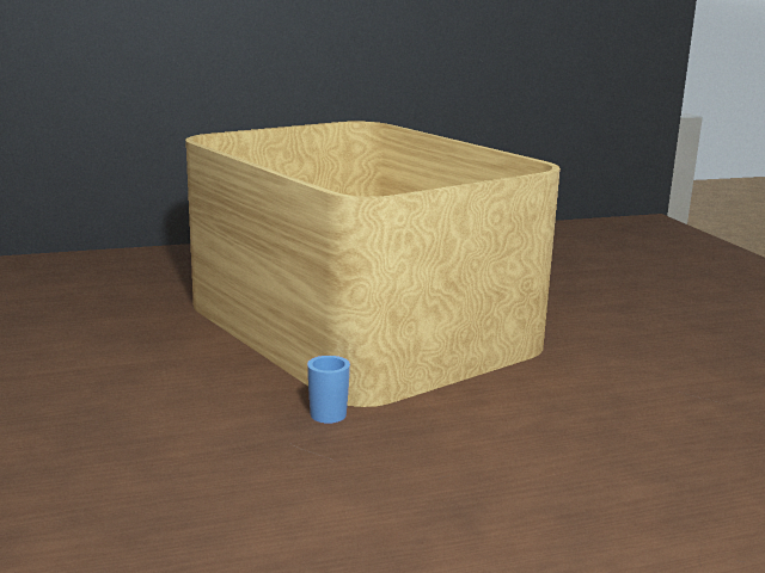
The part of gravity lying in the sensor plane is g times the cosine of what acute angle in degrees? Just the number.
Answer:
19
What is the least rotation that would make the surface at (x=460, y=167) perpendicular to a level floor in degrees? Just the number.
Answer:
0
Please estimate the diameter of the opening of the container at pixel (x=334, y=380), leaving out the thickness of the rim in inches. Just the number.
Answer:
1
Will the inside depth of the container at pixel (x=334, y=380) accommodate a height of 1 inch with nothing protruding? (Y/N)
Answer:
Y
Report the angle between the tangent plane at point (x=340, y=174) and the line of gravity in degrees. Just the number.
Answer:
0
